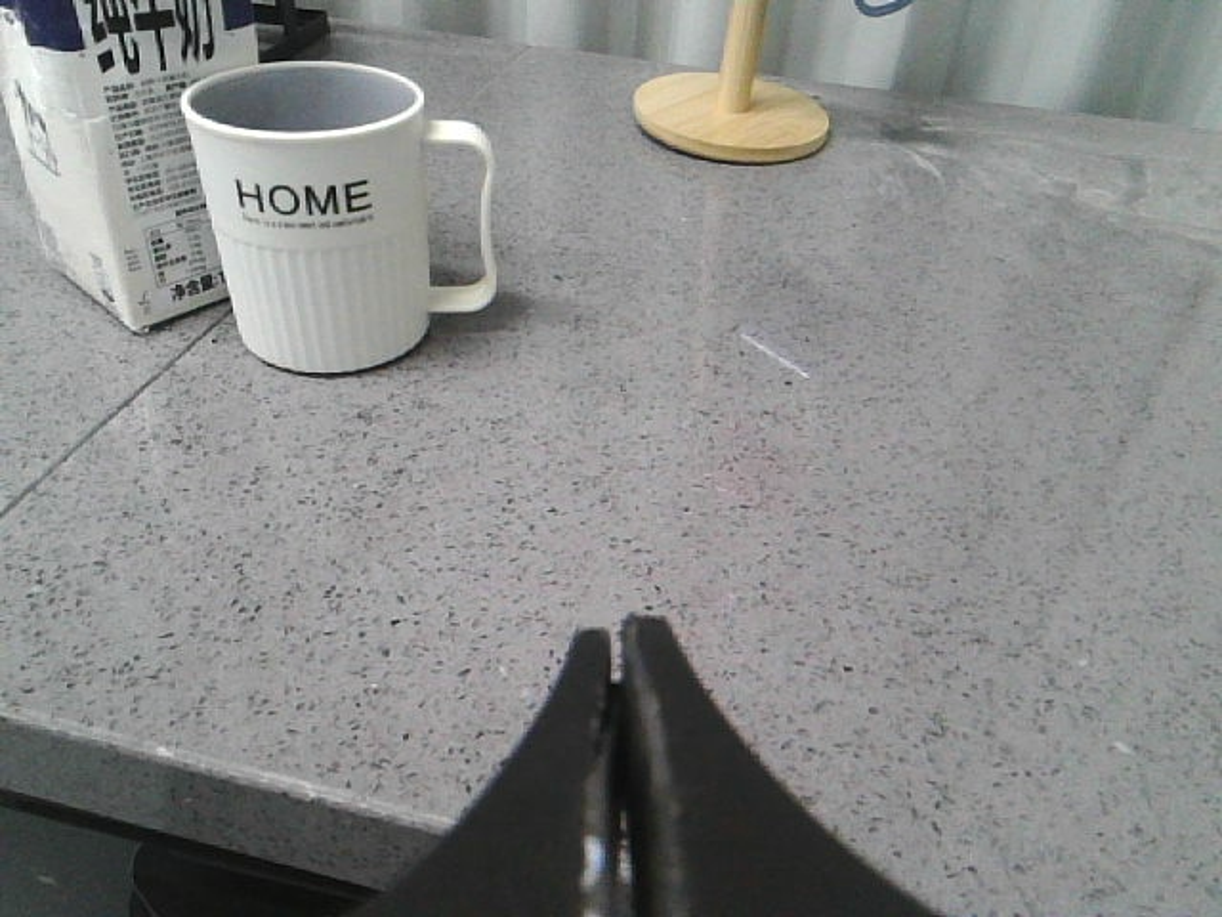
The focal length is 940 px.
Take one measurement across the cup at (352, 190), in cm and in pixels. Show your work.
Actual size ≈ 11.6 cm
Edge pixels: (319, 61), (395, 357)
Size in pixels = √((395 - 319)² + (357 - 61)²) = 306 px
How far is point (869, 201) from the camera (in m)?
0.54
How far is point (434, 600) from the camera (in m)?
0.28
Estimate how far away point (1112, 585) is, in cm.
30.2
